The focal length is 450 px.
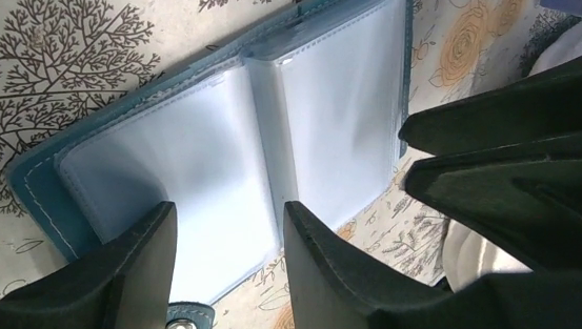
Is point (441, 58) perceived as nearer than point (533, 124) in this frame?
No

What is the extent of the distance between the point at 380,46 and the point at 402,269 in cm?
20.8

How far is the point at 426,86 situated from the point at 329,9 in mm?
97

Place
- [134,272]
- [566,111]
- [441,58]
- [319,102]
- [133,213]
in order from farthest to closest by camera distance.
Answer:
1. [441,58]
2. [566,111]
3. [319,102]
4. [133,213]
5. [134,272]

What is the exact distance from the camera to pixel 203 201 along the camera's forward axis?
15.7 centimetres

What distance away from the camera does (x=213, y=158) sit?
0.149 m

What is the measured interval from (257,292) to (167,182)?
0.098 m

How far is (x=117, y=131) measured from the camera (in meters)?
0.121

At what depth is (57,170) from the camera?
115 millimetres

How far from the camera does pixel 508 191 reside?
163 millimetres

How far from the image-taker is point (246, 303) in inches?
8.58

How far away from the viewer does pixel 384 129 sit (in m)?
0.207

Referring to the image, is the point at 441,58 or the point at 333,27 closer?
the point at 333,27

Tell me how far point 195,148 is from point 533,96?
0.131 m

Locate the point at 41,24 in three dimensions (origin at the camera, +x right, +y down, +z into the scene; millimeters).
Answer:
(-58, -33, 98)

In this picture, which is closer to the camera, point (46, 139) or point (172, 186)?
point (46, 139)

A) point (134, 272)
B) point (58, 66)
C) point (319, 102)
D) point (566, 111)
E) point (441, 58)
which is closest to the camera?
point (134, 272)

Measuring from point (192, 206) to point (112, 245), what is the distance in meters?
0.057

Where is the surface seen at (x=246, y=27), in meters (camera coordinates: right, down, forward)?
(-0.014, -0.043, 0.140)

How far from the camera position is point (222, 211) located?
166mm

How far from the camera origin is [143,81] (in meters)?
0.124

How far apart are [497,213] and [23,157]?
15.4cm

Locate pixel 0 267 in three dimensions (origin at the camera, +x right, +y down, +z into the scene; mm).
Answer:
(-82, 29, 119)
